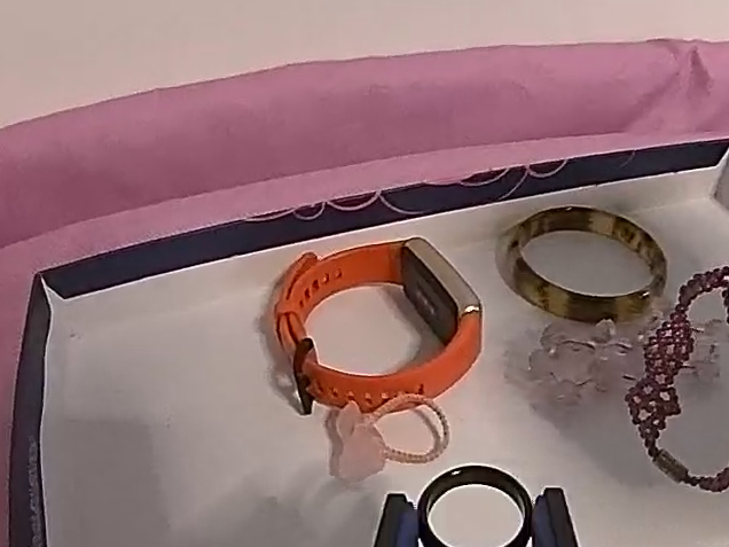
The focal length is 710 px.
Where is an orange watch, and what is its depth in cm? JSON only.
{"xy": [447, 306], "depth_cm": 22.2}
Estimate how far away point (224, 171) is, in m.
0.298
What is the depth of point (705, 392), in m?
0.227
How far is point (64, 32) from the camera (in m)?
0.252
